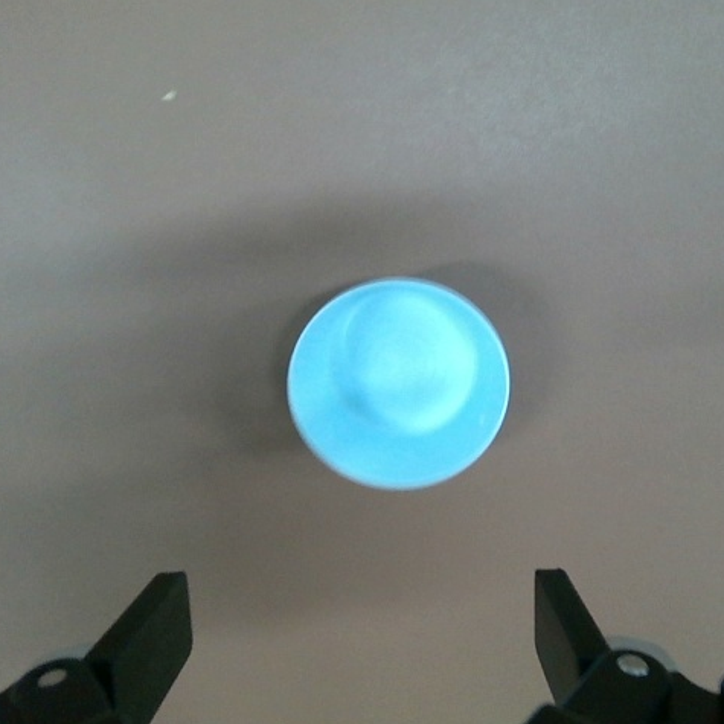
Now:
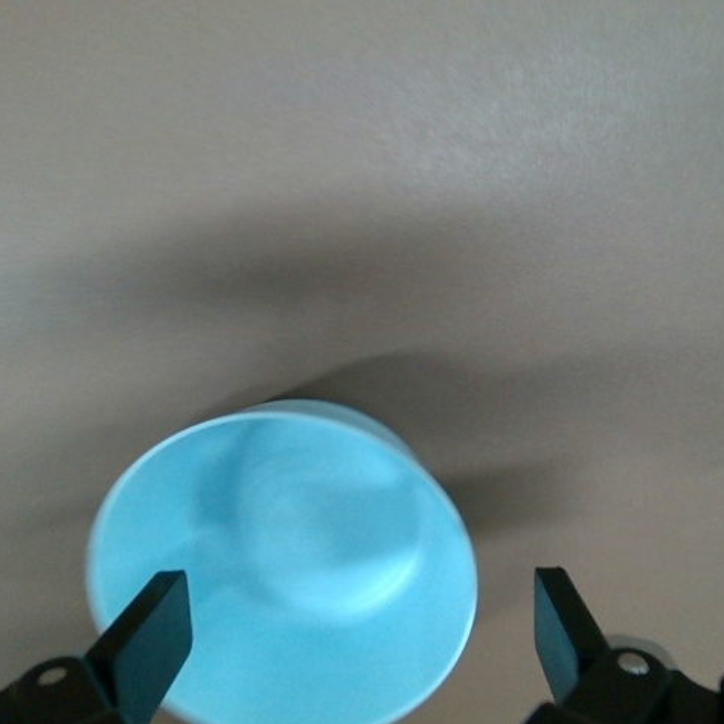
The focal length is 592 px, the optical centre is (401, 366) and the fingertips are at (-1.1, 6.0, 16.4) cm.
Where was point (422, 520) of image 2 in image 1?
[475, 365]
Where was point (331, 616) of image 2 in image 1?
[412, 428]
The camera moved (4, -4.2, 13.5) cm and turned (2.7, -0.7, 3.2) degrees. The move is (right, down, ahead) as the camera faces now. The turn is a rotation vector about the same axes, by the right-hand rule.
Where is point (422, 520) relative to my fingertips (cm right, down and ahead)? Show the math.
Match in image 1: (475, 365)
Lens distortion: small
With the camera's turn undone = (475, 365) rotated by (-2.7, 0.7, -3.2) degrees = (483, 389)
Disparity in y = 389 - 520 = -131 px
Pixels from centre = 389 - 366 = 23 px
Depth = (focal length · move down - pixels from centre · move ahead) / disparity = (592 · (-4.2) - 23 · 13.5) / (-131) = (-2486.4 - 310.5) / (-131) = -2796.9 / (-131) = 21.4 cm
Right of the camera = (x - centre x) · depth / focal length = (422 - 401) · 21.4 / 592 = 0.8 cm
Down from the camera = (y - centre y) · depth / focal length = (520 - 366) · 21.4 / 592 = 5.6 cm
Offset = (right, down, depth) - fingertips = (0.8, 5.6, 21.4) - (-1.1, 6.0, 16.4) = (1.9, -0.4, 5.0) cm
Between the fingers? no
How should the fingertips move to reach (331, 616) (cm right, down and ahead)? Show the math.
Match in image 1: (412, 428)
Lens distortion: small
With the camera's turn undone = (412, 428) rotated by (-2.7, 0.7, -3.2) degrees = (424, 455)
Disparity in y = 455 - 616 = -161 px
Pixels from centre = 455 - 366 = 89 px
Depth = (focal length · move down - pixels from centre · move ahead) / disparity = (592 · (-4.2) - 89 · 13.5) / (-161) = (-2486.4 - 1201.5) / (-161) = -3687.9 / (-161) = 22.9 cm
Right of the camera = (x - centre x) · depth / focal length = (331 - 401) · 22.9 / 592 = -2.7 cm
Down from the camera = (y - centre y) · depth / focal length = (616 - 366) · 22.9 / 592 = 9.7 cm
Offset = (right, down, depth) - fingertips = (-2.7, 9.7, 22.9) - (-1.1, 6.0, 16.4) = (-1.6, 3.7, 6.5) cm
Between the fingers? no
